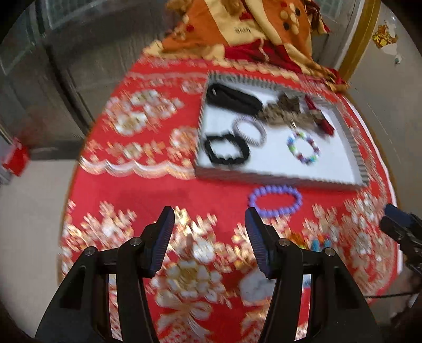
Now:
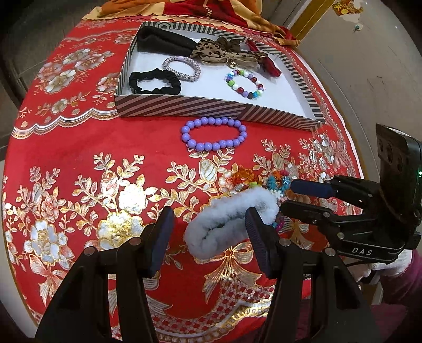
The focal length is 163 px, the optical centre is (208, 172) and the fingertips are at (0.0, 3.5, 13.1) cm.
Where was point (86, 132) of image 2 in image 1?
[163, 186]
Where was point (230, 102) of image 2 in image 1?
[293, 177]
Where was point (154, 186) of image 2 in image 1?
[222, 244]
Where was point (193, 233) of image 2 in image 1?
[247, 283]
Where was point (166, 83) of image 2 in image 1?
[237, 149]
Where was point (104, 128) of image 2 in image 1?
[180, 186]
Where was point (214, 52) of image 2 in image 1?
[278, 115]
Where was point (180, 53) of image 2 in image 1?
[246, 112]
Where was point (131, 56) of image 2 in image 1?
[203, 113]
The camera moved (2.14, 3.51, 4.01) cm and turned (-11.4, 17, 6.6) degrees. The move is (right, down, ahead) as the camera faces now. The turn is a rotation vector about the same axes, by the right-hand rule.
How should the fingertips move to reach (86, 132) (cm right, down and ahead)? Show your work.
In image 1: (163, 186)
Lens distortion: too large to triangulate
Estimated depth ≈ 14.5 cm
Right of the camera ≈ -14.2 cm
Down from the camera ≈ -4.6 cm
From the fingertips = (right, down, depth) - fingertips = (-14.2, -4.6, 14.5) - (0.0, 3.5, 13.1) = (-14.2, -8.1, 1.4) cm
Would the fingertips close on that exact spot? no
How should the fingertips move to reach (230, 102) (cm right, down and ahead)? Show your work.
In image 1: (293, 177)
Lens distortion: too large to triangulate
Estimated depth ≈ 16.8 cm
Right of the camera ≈ 2.4 cm
Down from the camera ≈ -7.8 cm
From the fingertips = (right, down, depth) - fingertips = (2.4, -7.8, 16.8) - (0.0, 3.5, 13.1) = (2.4, -11.3, 3.7) cm
Would the fingertips close on that exact spot? no
